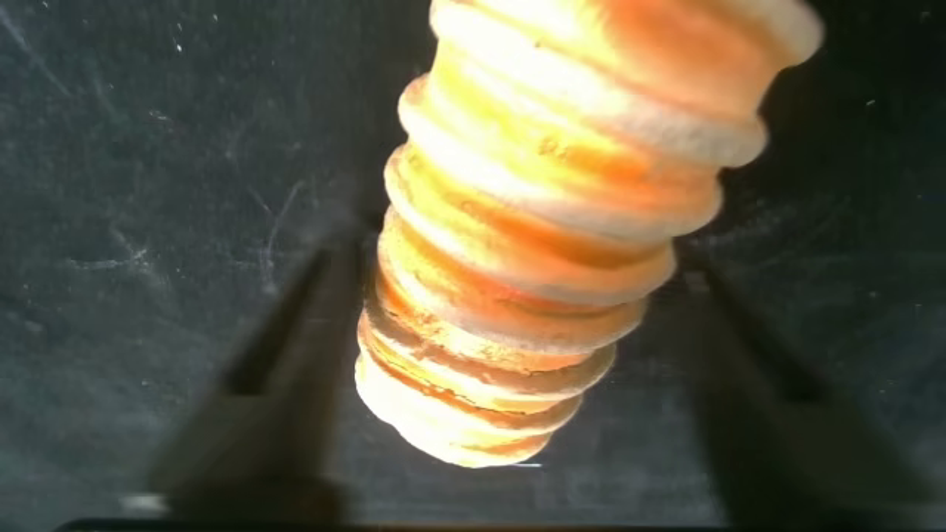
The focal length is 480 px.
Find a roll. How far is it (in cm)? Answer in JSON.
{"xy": [569, 222], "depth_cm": 7.9}
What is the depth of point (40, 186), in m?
0.126
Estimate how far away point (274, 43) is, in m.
0.097
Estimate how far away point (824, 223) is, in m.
0.117
